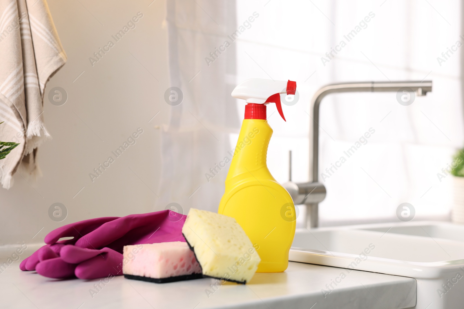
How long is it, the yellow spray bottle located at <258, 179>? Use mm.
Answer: 259 millimeters
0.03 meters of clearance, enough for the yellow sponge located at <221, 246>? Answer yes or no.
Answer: no
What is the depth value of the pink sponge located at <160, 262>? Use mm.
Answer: 760 millimeters
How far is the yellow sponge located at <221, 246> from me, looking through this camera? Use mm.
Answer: 743 millimeters
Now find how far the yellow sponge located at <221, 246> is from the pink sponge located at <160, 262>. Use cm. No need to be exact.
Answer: 8 centimeters
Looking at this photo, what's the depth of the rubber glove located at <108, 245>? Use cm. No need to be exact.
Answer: 86 centimeters
